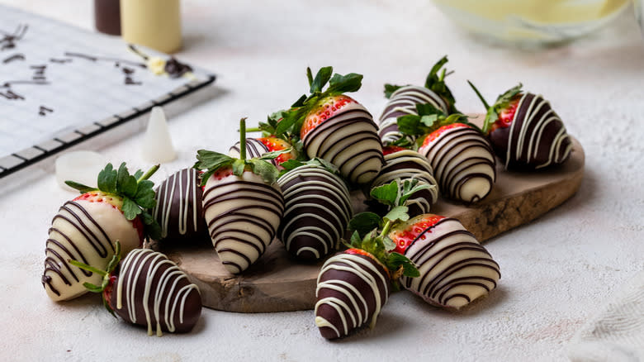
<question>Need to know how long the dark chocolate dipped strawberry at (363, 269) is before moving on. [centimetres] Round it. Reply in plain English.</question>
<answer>The length of the dark chocolate dipped strawberry at (363, 269) is about 8 centimetres.</answer>
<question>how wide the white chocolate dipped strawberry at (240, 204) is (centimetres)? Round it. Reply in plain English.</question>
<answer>The real width of the white chocolate dipped strawberry at (240, 204) is roughly 4 centimetres.</answer>
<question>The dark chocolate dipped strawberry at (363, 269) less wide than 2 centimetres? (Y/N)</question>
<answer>N.</answer>
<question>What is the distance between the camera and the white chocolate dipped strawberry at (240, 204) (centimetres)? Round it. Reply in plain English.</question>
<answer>In camera coordinates, the white chocolate dipped strawberry at (240, 204) has a depth of 53 centimetres.</answer>
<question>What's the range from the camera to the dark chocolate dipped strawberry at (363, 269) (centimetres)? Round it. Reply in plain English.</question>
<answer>The camera is separated from the dark chocolate dipped strawberry at (363, 269) by 52 centimetres.</answer>
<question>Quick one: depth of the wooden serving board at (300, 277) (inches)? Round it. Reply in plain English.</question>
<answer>In camera coordinates, the wooden serving board at (300, 277) has a depth of 22 inches.</answer>
